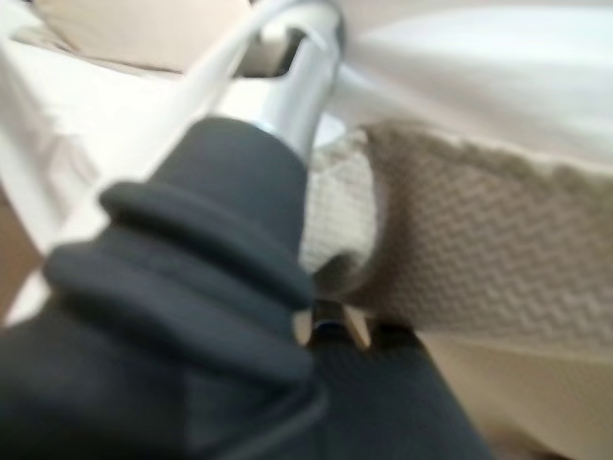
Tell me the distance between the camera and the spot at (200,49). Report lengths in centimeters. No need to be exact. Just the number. 76
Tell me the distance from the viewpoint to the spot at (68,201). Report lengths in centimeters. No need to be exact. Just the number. 39
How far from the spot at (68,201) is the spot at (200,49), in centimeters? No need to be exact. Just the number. 53
